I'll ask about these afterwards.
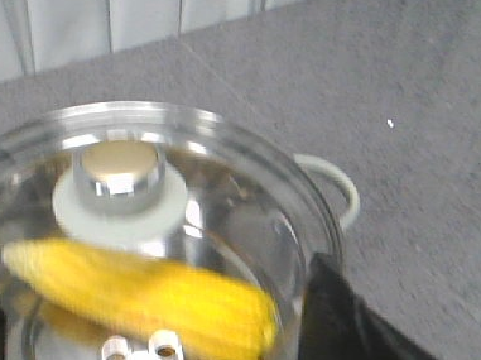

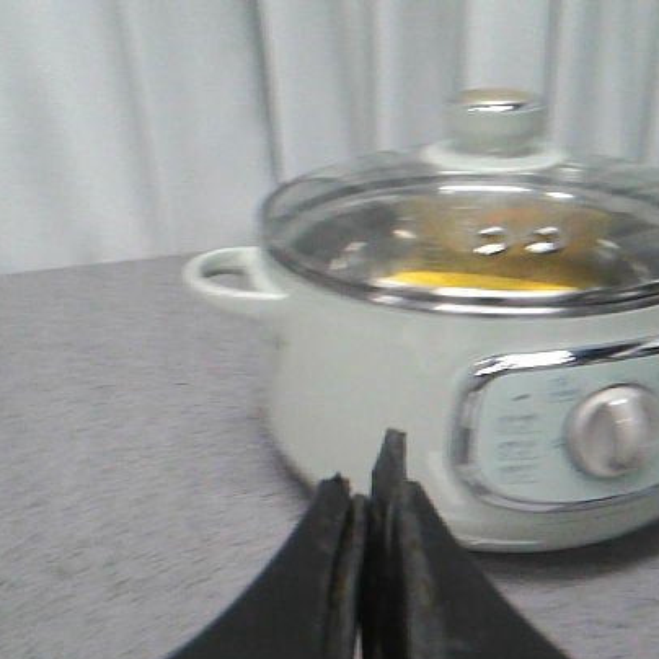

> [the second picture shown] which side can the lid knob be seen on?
Right
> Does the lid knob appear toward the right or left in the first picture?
Left
